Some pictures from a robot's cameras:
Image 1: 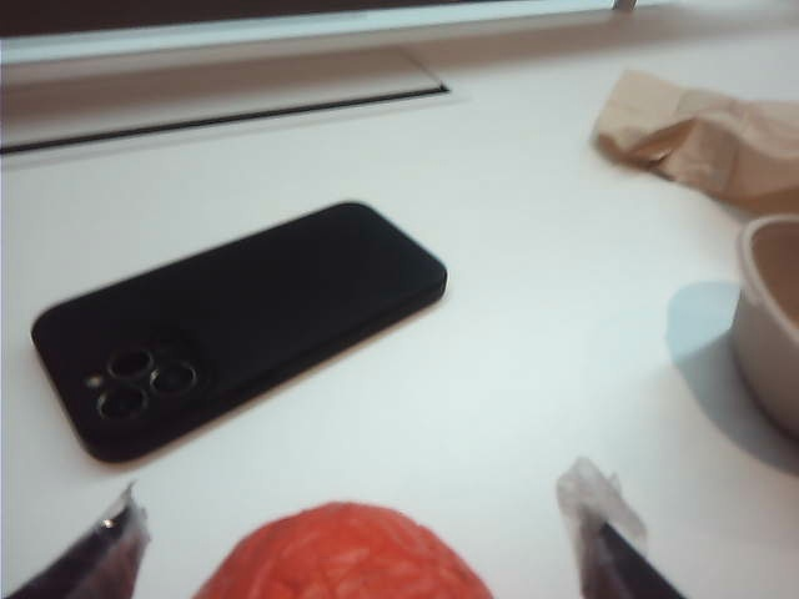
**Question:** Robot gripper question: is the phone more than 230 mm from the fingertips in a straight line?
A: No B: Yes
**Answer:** A

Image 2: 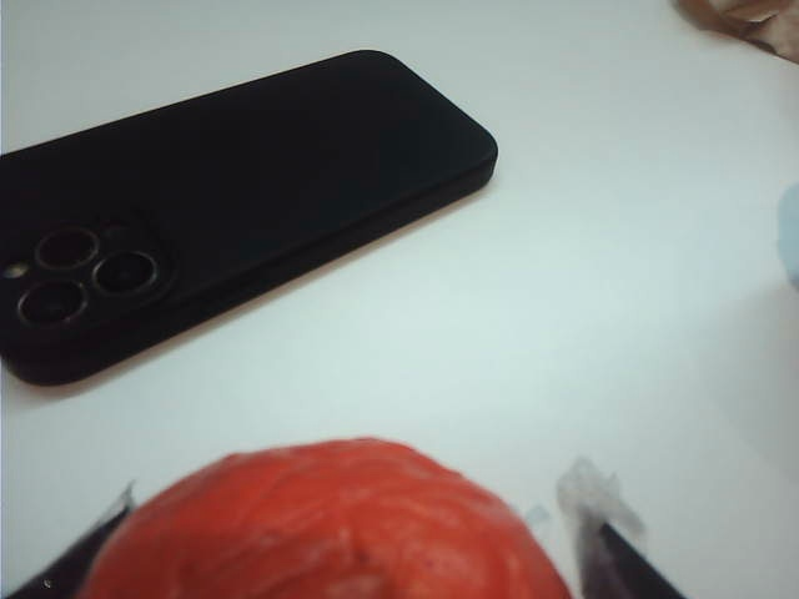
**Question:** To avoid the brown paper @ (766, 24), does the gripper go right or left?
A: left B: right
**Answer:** A

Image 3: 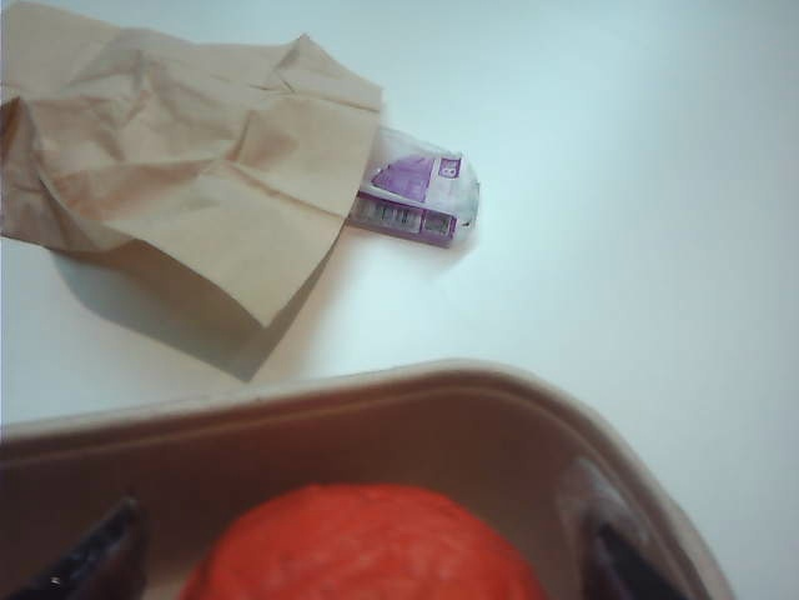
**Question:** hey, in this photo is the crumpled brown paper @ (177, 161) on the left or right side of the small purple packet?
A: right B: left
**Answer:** B

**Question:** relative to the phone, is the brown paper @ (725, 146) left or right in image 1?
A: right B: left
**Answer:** A

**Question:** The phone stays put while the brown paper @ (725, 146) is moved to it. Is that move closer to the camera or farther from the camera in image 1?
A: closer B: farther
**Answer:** A

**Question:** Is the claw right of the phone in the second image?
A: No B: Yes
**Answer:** B

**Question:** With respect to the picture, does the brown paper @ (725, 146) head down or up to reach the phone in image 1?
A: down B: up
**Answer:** A

